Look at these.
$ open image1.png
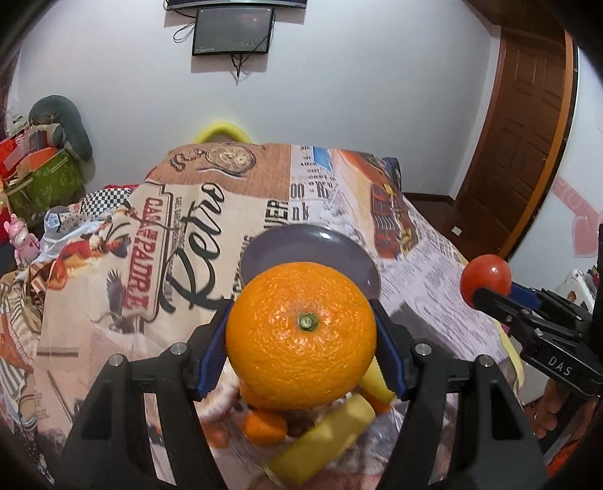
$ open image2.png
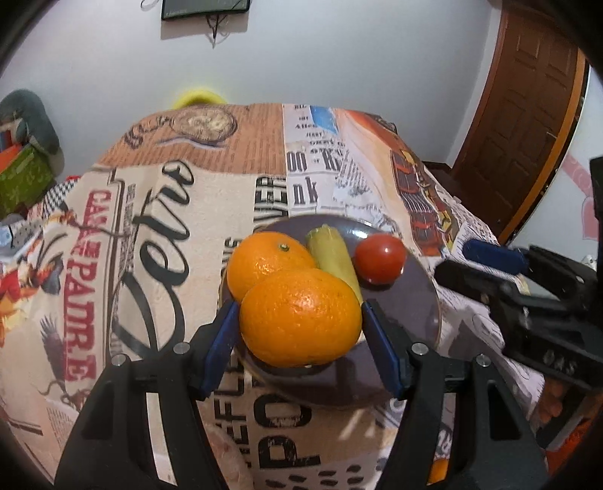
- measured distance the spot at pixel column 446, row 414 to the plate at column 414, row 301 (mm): 115
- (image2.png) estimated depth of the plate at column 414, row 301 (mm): 197
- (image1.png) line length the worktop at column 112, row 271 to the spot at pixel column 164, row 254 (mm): 88
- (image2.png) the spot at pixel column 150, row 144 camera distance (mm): 290
